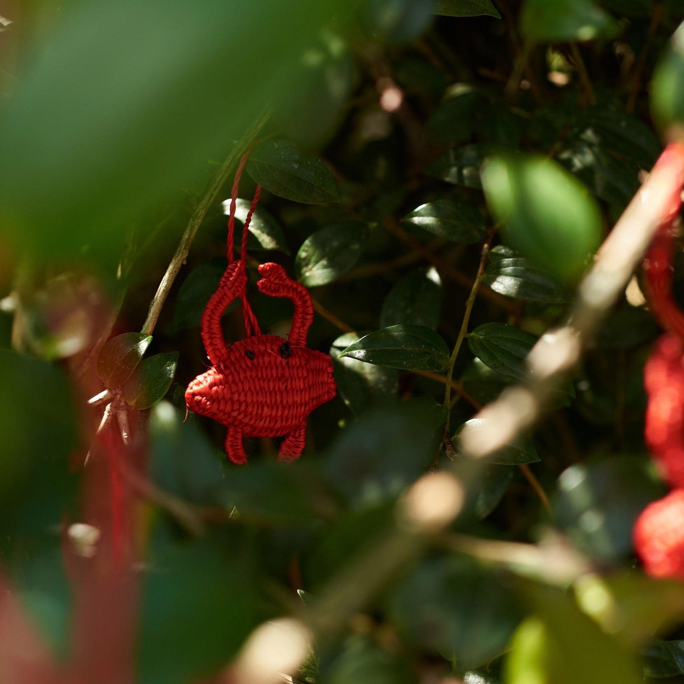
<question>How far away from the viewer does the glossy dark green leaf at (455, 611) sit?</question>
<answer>27.3 cm</answer>
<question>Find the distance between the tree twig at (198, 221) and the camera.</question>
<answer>37.0 cm</answer>
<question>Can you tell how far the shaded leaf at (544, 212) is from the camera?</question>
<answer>27.9 cm</answer>
